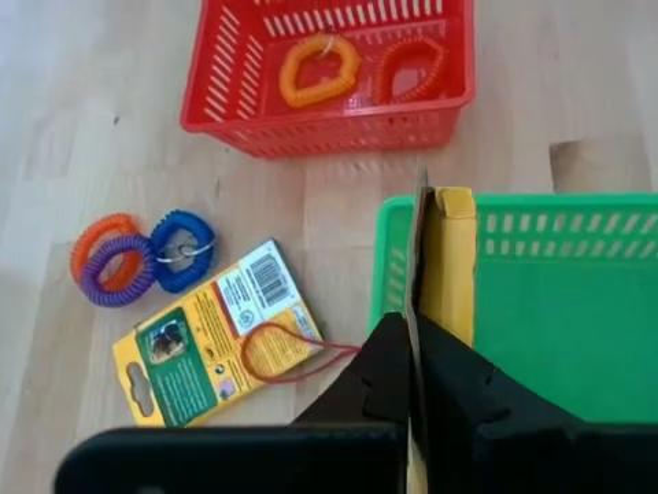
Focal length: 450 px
range offset point column 292, row 99 behind point column 278, row 327:
1.8 inches
camera depth of point column 18, row 114:
14.7 inches
distance from camera to point column 396, row 298:
7.4 inches
